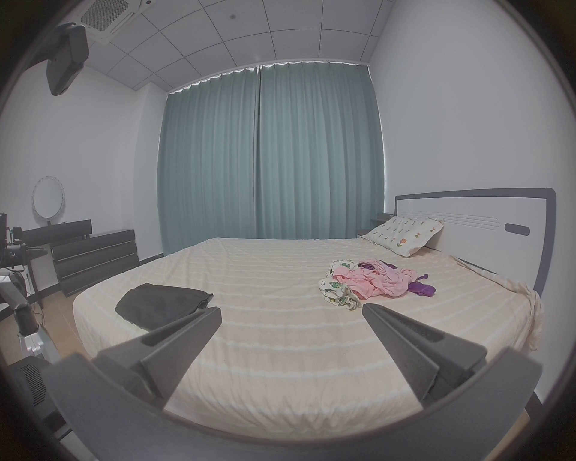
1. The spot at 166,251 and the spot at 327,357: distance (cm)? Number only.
281.1
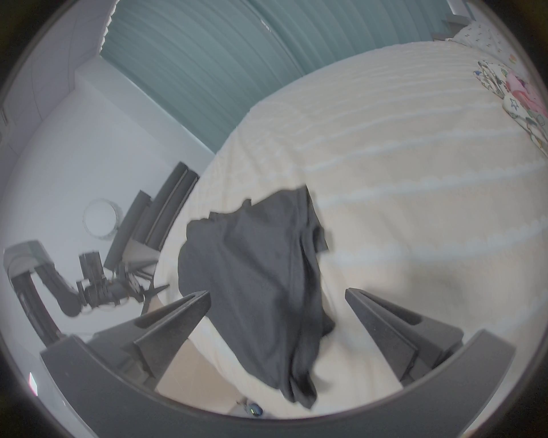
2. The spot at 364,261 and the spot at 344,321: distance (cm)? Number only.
5.9
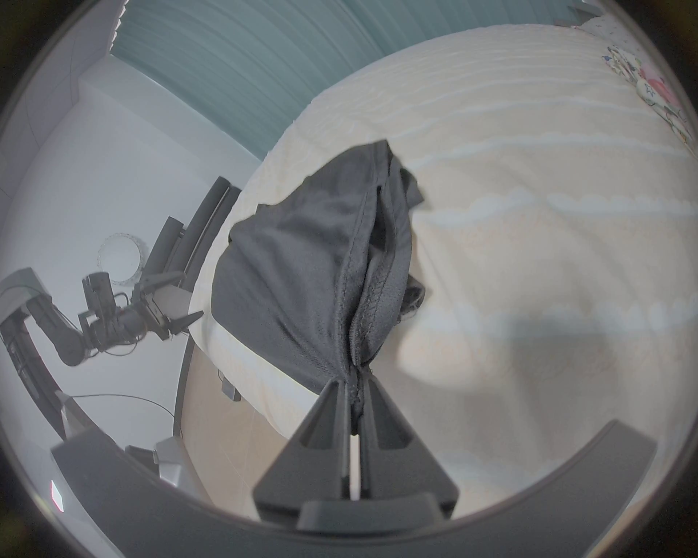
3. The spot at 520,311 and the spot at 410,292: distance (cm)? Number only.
6.2
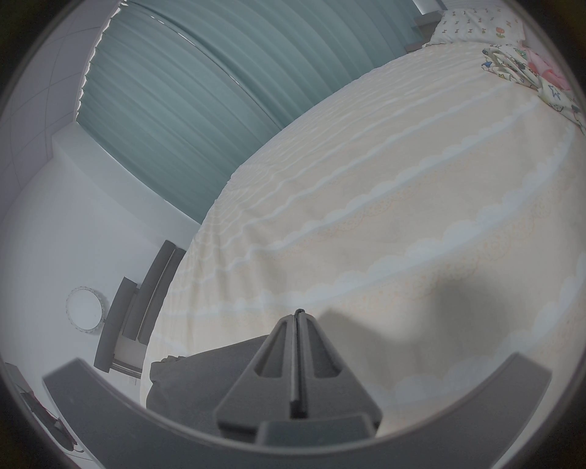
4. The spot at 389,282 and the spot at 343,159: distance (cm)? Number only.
18.8
